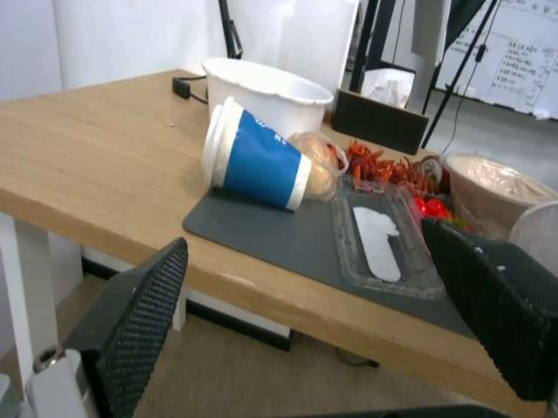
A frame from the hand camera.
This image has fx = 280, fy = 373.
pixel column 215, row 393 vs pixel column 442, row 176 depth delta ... 47 cm
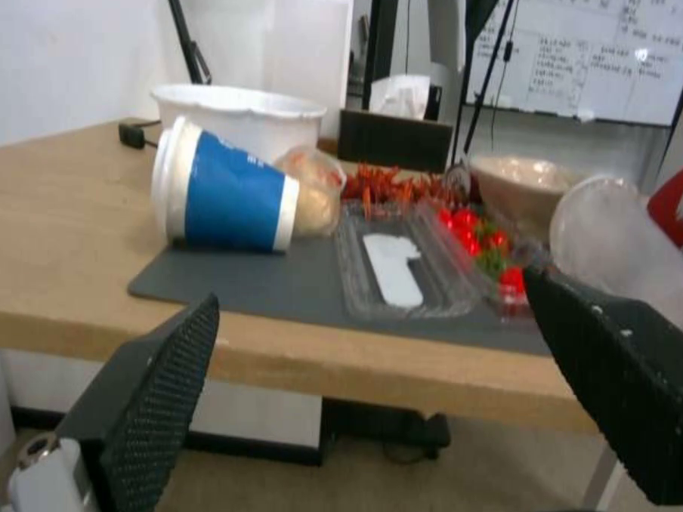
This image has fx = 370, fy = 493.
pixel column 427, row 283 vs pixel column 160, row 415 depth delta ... 24 cm
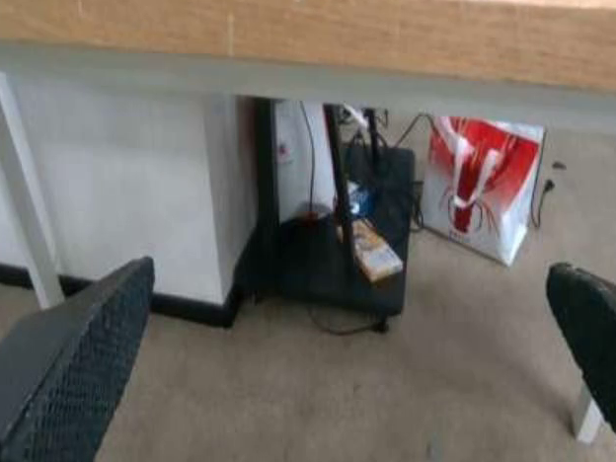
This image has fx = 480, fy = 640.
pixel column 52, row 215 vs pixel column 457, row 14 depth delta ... 100 cm
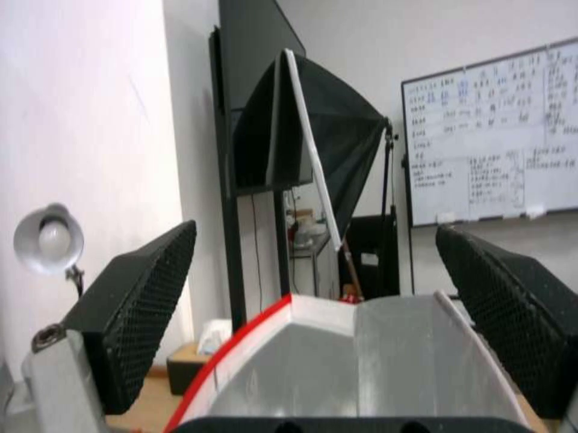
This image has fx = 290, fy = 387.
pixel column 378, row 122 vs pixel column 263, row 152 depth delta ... 33 cm
